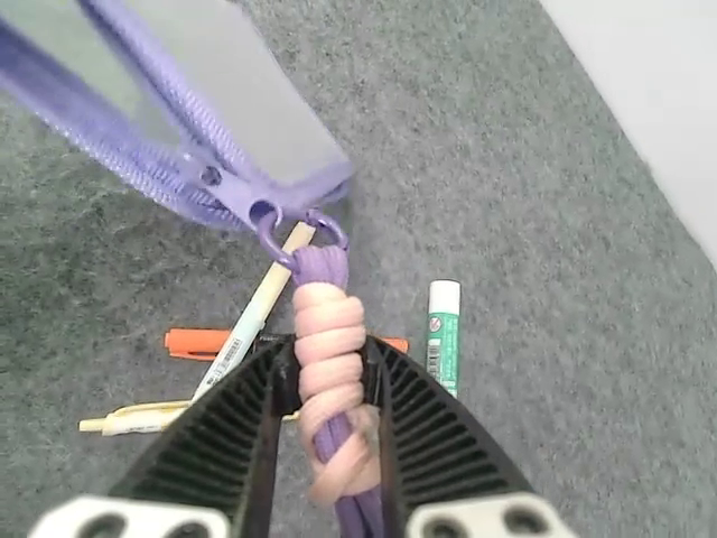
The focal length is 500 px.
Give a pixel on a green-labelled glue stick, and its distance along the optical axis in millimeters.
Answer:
(445, 337), 313 millimeters

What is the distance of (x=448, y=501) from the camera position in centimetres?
8.0

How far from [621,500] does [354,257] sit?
0.258m

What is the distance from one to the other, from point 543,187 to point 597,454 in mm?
201

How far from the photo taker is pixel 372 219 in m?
0.333

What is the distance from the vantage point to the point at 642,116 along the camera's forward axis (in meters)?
0.439

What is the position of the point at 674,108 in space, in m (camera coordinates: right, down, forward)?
(0.251, -0.133, 0.416)

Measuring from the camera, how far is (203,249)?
0.938 feet

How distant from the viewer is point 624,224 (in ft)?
1.393

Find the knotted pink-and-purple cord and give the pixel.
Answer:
(327, 304)

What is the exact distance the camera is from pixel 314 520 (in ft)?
0.910

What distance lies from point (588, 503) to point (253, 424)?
0.331m

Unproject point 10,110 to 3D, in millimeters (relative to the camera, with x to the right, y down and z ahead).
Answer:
(-187, -83, 262)

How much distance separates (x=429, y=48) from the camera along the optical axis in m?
0.385

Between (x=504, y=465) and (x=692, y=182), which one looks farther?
(x=692, y=182)

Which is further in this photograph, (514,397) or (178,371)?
(514,397)

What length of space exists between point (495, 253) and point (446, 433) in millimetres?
284

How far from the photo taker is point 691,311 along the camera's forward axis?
0.433 m

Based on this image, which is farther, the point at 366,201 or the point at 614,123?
the point at 614,123
